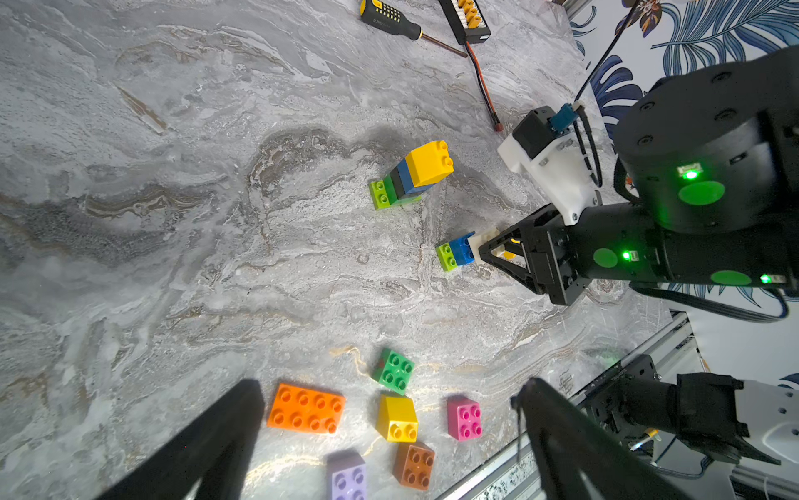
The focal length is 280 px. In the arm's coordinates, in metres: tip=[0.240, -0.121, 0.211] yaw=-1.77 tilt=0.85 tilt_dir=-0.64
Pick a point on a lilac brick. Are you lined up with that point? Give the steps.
Lilac brick: pixel (348, 467)
Where the gripper would land if it went straight down: (302, 348)
Offset right in the image ~ 0.045 m
Offset up in the image ~ -0.095 m
Image right, in the arm's axes = (cos(yaw), sin(yaw)) = (cos(-1.77), sin(-1.77)) = (-0.198, -0.980)
Image up, in the arm's axes = (-sin(yaw), cos(yaw)) = (0.980, -0.198)
Move = offset right * image right + offset up * image up = 0.045 * (-0.198, -0.980) + (-0.095) * (0.980, -0.198) = (-0.102, -0.025) m
Goal = tip + move = (0.240, -0.121) + (-0.102, -0.025) = (0.138, -0.146) m
Length of the move = sqrt((-0.102)**2 + (-0.025)**2) = 0.105 m
Lined up (within 0.02 m)? 0.105 >= 0.02, so no
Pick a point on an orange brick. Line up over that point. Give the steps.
Orange brick: pixel (306, 410)
Where the gripper would land if it went straight down: (302, 348)
Offset right in the image ~ 0.006 m
Offset up in the image ~ -0.049 m
Image right, in the arm's axes = (cos(yaw), sin(yaw)) = (cos(-1.77), sin(-1.77)) = (-0.198, -0.980)
Image up, in the arm's axes = (-sin(yaw), cos(yaw)) = (0.980, -0.198)
Move = offset right * image right + offset up * image up = 0.006 * (-0.198, -0.980) + (-0.049) * (0.980, -0.198) = (-0.049, 0.004) m
Goal = tip + move = (0.240, -0.121) + (-0.049, 0.004) = (0.191, -0.117) m
Length of the move = sqrt((-0.049)**2 + 0.004**2) = 0.049 m
Already lined up (within 0.02 m)? 0.049 >= 0.02, so no
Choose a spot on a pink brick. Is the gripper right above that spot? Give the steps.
Pink brick: pixel (464, 413)
Where the gripper would land if it went straight down: (302, 348)
Offset right in the image ~ 0.176 m
Offset up in the image ~ -0.070 m
Image right, in the arm's axes = (cos(yaw), sin(yaw)) = (cos(-1.77), sin(-1.77)) = (-0.198, -0.980)
Image up, in the arm's axes = (-sin(yaw), cos(yaw)) = (0.980, -0.198)
Move = offset right * image right + offset up * image up = 0.176 * (-0.198, -0.980) + (-0.070) * (0.980, -0.198) = (-0.103, -0.159) m
Goal = tip + move = (0.240, -0.121) + (-0.103, -0.159) = (0.137, -0.280) m
Length of the move = sqrt((-0.103)**2 + (-0.159)**2) = 0.189 m
Lined up (within 0.02 m)? 0.189 >= 0.02, so no
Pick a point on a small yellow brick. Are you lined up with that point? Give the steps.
Small yellow brick: pixel (428, 160)
Where the gripper would land if it went straight down: (302, 348)
Offset right in the image ~ 0.091 m
Offset up in the image ~ 0.163 m
Image right, in the arm's axes = (cos(yaw), sin(yaw)) = (cos(-1.77), sin(-1.77)) = (-0.198, -0.980)
Image up, in the arm's axes = (-sin(yaw), cos(yaw)) = (0.980, -0.198)
Move = offset right * image right + offset up * image up = 0.091 * (-0.198, -0.980) + 0.163 * (0.980, -0.198) = (0.142, -0.121) m
Goal = tip + move = (0.240, -0.121) + (0.142, -0.121) = (0.382, -0.242) m
Length of the move = sqrt(0.142**2 + (-0.121)**2) = 0.187 m
Lined up (within 0.02 m)? 0.187 >= 0.02, so no
